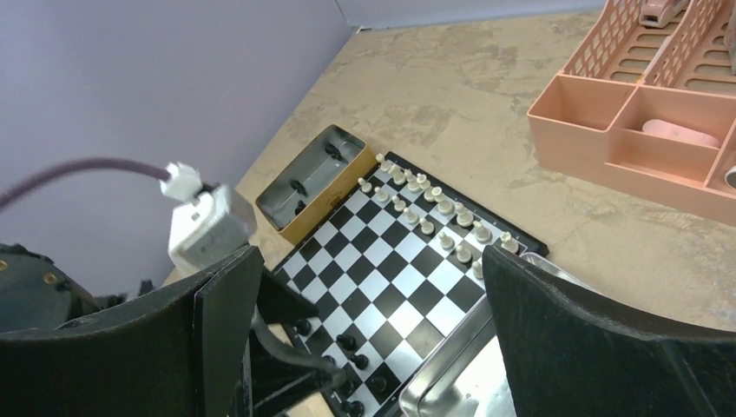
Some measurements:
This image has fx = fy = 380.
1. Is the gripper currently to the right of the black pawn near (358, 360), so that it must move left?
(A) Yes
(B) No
(A) Yes
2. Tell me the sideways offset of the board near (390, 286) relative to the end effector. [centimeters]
2 cm to the right.
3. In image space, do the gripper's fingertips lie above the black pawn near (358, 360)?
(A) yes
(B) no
(A) yes
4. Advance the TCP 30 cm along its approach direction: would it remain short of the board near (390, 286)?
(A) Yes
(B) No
(B) No
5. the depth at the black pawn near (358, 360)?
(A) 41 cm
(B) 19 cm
(A) 41 cm
